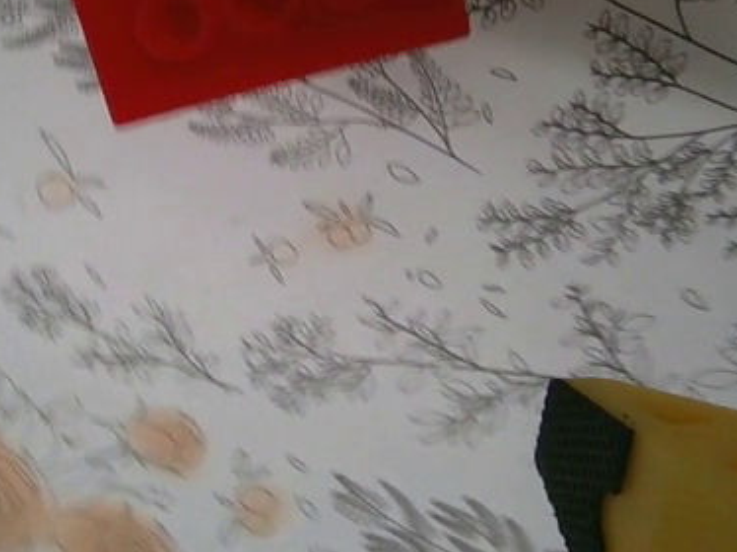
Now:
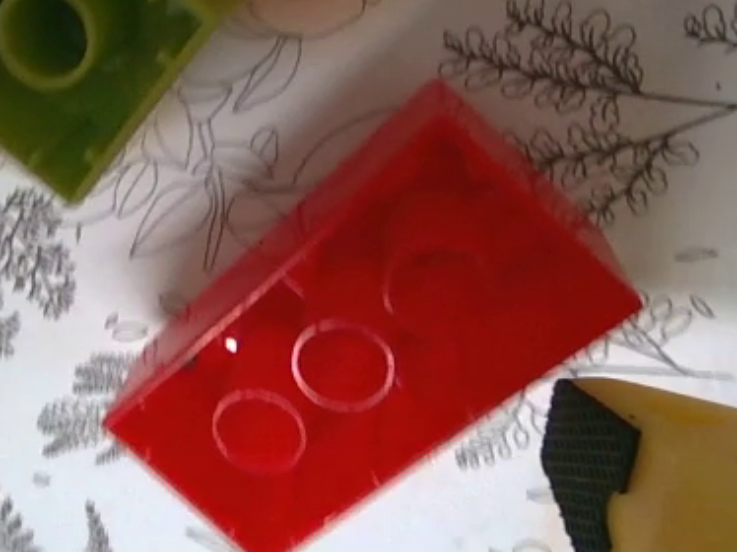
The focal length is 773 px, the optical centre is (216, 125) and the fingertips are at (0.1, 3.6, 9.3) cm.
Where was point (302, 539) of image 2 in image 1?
[157, 116]
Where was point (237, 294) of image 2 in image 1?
out of view
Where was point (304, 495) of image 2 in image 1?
[176, 84]
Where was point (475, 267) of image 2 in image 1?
out of view
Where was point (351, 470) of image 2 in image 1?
[220, 77]
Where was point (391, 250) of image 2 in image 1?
out of view
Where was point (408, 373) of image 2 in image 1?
[297, 20]
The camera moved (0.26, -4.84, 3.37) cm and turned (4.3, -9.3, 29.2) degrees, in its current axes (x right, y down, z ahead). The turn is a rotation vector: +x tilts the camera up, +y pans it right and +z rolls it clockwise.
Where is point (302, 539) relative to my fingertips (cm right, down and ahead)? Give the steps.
In image 1: (157, 116)
Lens distortion: small
Without the rotation = (157, 116) rotated by (-4.3, 9.3, -29.2) degrees = (295, 170)
Parallax in y = 170 - 539 = -369 px
Pixels from centre = 170 - 125 = 45 px
Depth = (focal length * move down - pixels from centre * move ahead) / parallax = (773 * (-4.84) - 45 * 3.37) / (-369) = (-3741.32 - 151.65) / (-369) = -3892.97 / (-369) = 10.6 cm
Right of the camera = (x - centre x) * depth / focal length = (302 - 216) * 10.6 / 773 = 1.2 cm
Down from the camera = (y - centre y) * depth / focal length = (539 - 125) * 10.6 / 773 = 5.7 cm
Offset = (right, down, depth) - fingertips = (1.2, 5.7, 10.6) - (0.1, 3.6, 9.3) = (1.1, 2.1, 1.3) cm
Would closing now pinch that exact spot? no
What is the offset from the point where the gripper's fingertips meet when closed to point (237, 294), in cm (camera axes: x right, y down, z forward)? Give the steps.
In image 1: out of view, so can't triangulate
Estimated depth: about 10.0 cm
Right of the camera = (x - centre x) * depth / focal length = (237 - 216) * 10.0 / 773 = 0.3 cm
Down from the camera = (y - centre y) * depth / focal length = (294 - 125) * 10.0 / 773 = 2.2 cm
Offset = (right, down, depth) - fingertips = (0.3, 2.2, 10.0) - (0.1, 3.6, 9.3) = (0.2, -1.4, 0.7) cm
Would closing now pinch that exact spot? maybe
